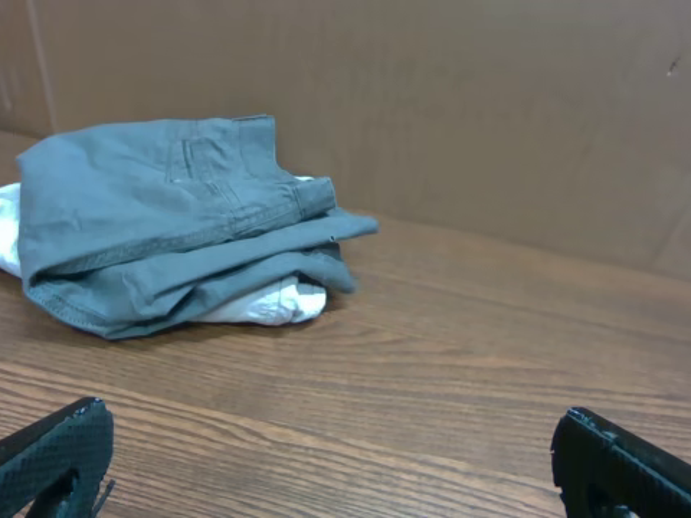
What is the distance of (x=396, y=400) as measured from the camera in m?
0.34

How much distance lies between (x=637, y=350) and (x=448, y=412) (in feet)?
0.78

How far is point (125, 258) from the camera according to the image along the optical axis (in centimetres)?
33.1

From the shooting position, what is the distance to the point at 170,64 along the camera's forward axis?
0.56m

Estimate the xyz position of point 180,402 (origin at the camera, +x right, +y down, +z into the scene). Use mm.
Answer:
(-107, 93, 300)

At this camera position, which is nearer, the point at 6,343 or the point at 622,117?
the point at 6,343

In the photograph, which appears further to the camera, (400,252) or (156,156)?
(400,252)

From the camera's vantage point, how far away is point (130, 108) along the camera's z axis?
1.948 feet

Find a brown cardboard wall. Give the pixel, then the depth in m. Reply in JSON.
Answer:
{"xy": [524, 117], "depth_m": 0.540}

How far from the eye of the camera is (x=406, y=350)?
38.8 cm

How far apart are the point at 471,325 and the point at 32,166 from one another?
1.323ft

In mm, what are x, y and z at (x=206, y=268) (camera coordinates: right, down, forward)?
(-100, 7, 336)

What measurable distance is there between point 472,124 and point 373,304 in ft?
0.85

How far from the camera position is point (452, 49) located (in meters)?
0.51

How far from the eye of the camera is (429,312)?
441 millimetres

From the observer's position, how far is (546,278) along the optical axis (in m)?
0.55

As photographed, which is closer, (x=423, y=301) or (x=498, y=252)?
(x=423, y=301)

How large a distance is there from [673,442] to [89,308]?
0.43 meters
